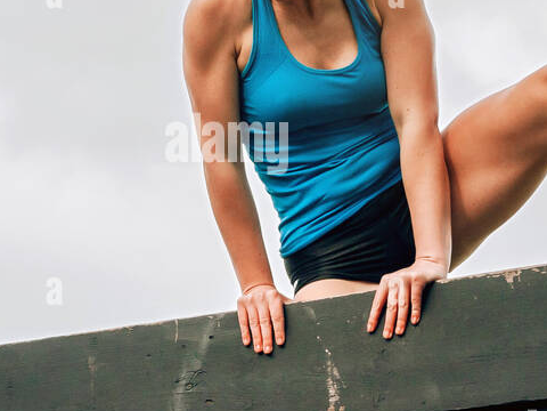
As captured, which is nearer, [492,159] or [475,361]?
[475,361]

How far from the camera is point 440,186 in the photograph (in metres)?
2.87

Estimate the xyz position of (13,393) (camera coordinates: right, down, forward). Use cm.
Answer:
(-57, 41, 278)

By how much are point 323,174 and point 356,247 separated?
8.0 inches

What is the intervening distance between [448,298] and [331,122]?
2.61 ft

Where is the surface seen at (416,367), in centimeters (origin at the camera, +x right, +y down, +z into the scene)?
(28, 31, 248)

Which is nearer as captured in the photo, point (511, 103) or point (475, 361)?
point (475, 361)

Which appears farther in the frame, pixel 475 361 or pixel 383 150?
pixel 383 150

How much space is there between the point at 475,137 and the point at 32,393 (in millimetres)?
1155

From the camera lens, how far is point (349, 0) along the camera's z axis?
311 cm

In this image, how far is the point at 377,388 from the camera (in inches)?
98.3

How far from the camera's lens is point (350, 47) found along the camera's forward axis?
3085 millimetres

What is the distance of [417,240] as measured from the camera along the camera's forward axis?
278cm

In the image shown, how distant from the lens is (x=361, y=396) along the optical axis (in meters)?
2.50

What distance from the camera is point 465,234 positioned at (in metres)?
3.05

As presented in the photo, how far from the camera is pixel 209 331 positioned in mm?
2657

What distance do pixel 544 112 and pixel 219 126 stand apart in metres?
0.78

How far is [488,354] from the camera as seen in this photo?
2431 millimetres

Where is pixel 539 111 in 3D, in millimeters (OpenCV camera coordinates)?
(590, -209, 2851)

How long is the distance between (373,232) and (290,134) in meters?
0.32

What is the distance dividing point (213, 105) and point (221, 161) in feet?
0.53
